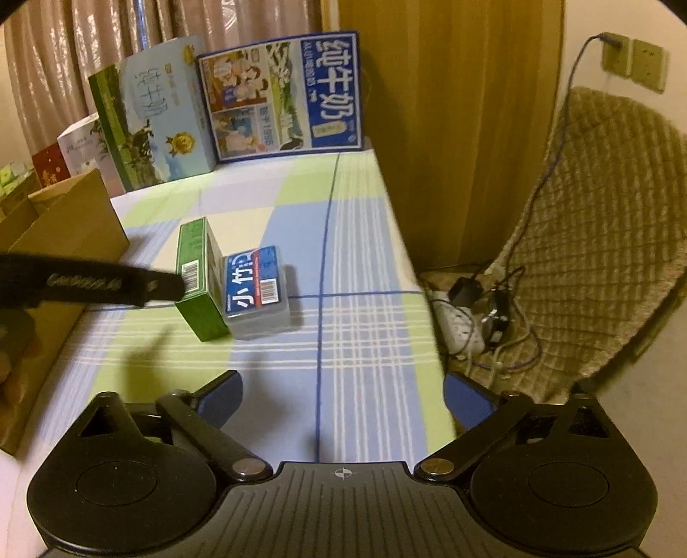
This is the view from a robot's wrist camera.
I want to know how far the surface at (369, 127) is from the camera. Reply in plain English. The surface at (369, 127) lies at roughly 60.0 cm from the camera.
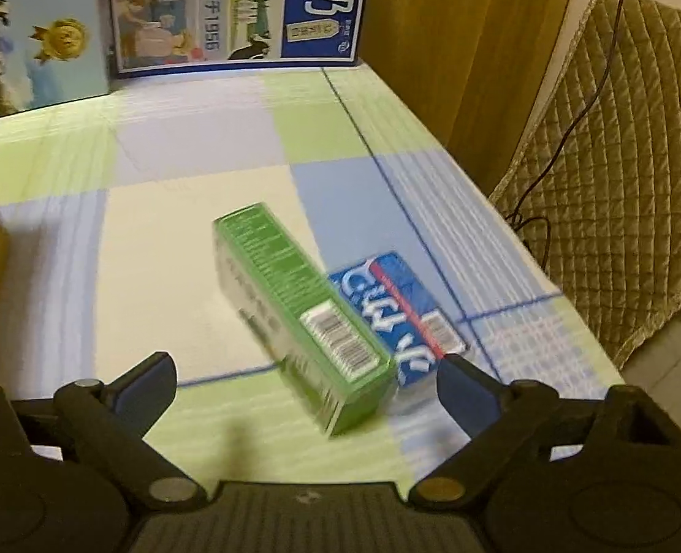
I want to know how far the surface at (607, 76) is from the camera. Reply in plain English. The surface at (607, 76) lies at roughly 58.8 cm from the camera.
